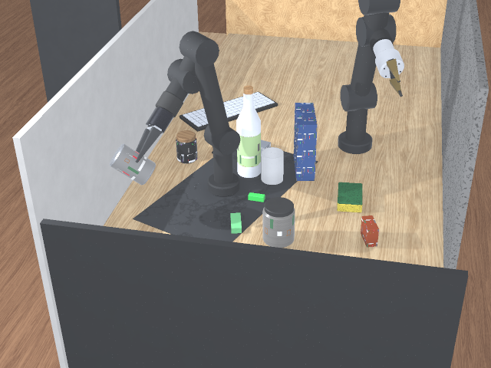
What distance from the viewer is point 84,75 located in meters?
2.282

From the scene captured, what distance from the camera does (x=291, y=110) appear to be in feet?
9.094

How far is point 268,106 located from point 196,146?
17.95 inches

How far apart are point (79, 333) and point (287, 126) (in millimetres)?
1108

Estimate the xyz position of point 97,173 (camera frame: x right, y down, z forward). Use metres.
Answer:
(-0.497, -0.035, 2.468)

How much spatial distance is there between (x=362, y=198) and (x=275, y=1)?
144.0 cm

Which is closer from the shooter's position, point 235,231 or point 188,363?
point 188,363

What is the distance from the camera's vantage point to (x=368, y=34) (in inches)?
86.67

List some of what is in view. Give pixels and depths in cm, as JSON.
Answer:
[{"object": "can", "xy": [130, 165], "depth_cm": 201.8}]

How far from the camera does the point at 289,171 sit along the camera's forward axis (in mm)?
2395

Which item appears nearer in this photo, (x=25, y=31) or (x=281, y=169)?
(x=281, y=169)

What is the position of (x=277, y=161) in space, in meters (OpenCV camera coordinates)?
(0.099, -0.071, 2.283)

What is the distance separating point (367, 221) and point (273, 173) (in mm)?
384

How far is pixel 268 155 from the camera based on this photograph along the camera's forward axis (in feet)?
7.689

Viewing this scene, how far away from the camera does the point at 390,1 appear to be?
2.122 metres

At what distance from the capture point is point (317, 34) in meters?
3.366

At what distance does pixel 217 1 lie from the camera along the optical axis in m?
5.857

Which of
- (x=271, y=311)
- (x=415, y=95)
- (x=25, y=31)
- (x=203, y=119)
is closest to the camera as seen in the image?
(x=271, y=311)
